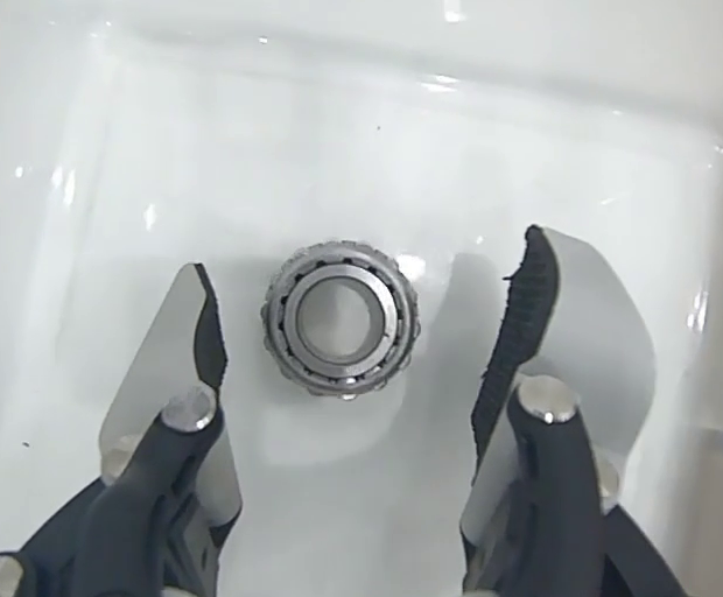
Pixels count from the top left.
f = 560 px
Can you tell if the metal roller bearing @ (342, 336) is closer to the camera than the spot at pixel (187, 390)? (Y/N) N
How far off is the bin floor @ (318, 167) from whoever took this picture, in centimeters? 14.1 centimeters or so.
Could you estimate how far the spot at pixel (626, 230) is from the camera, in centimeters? Approximately 14.2 centimeters.
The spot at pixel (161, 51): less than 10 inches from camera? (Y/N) Y
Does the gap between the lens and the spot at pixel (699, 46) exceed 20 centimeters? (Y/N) N
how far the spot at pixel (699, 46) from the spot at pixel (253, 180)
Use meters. Estimated: 0.105 meters.
